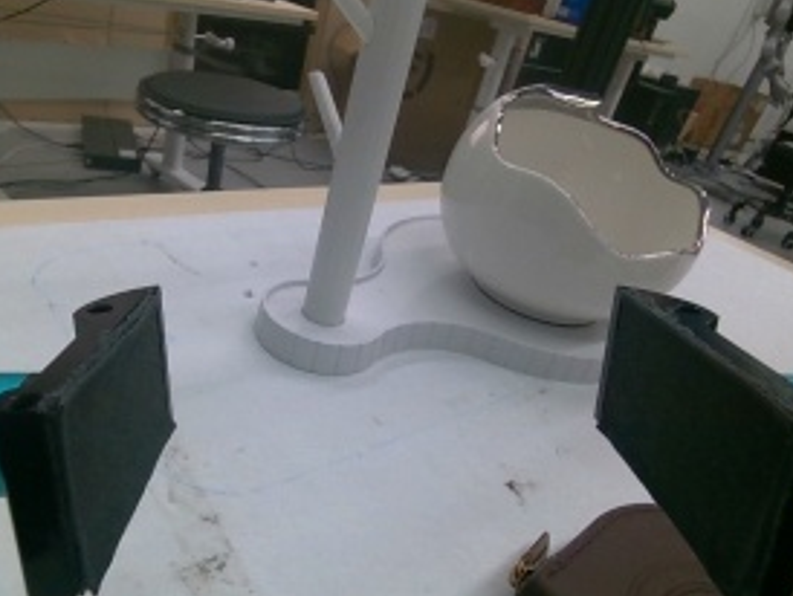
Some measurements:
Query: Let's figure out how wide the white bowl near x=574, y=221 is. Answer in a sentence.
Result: The white bowl near x=574, y=221 is roughly 12.3 cm across.
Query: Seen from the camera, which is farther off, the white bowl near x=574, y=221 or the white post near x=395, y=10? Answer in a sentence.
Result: Looking at the white bowl near x=574, y=221 and the white post near x=395, y=10, the one further back is the white bowl.
